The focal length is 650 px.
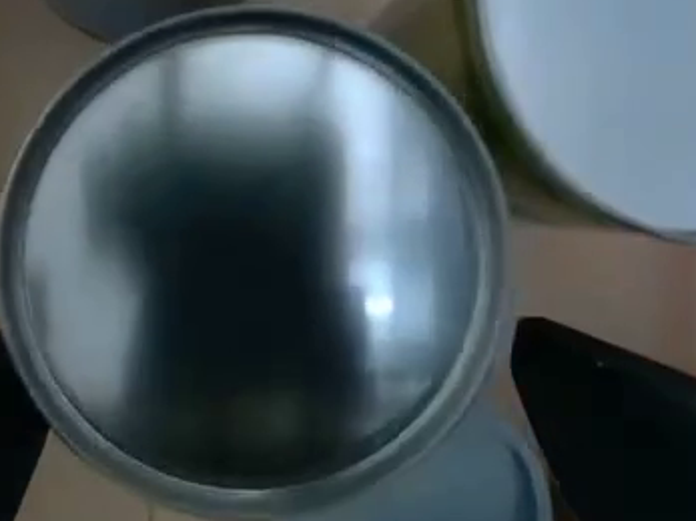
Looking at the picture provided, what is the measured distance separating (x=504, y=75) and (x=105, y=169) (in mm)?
49

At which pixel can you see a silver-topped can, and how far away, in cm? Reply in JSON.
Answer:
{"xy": [249, 253], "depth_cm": 7.6}

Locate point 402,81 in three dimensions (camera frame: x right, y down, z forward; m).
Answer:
(0.006, -0.021, 0.079)

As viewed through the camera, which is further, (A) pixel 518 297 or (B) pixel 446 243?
(A) pixel 518 297

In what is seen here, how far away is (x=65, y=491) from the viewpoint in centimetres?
17.4

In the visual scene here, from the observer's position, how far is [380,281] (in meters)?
0.079

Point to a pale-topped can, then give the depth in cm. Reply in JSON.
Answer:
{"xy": [682, 53], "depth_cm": 8.6}

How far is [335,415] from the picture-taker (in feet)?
0.257

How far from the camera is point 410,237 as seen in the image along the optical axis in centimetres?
7.9

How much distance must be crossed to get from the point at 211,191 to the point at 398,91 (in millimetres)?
25

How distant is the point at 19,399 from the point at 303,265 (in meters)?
0.043

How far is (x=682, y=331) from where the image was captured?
8.13 inches

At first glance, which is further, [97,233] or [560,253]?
[560,253]

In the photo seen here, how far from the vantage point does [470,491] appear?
0.553 ft

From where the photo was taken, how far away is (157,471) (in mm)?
75

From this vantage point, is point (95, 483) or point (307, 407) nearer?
point (307, 407)

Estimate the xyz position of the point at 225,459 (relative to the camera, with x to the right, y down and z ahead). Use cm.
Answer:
(-1.5, 2.4, 7.6)

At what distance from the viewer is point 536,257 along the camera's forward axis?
0.643ft
